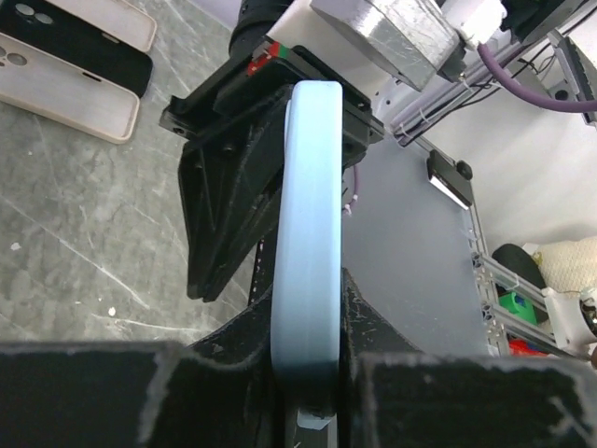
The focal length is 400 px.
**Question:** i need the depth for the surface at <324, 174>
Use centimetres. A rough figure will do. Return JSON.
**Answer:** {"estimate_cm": 8}

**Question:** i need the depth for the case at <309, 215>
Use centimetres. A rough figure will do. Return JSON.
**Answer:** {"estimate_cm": 8}

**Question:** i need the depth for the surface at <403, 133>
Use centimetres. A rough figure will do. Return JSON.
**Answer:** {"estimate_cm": 88}

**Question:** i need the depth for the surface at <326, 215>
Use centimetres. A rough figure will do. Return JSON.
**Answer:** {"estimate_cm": 8}

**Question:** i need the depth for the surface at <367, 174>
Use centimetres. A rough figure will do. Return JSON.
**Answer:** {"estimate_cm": 74}

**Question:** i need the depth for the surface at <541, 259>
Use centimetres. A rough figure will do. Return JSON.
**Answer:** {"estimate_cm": 153}

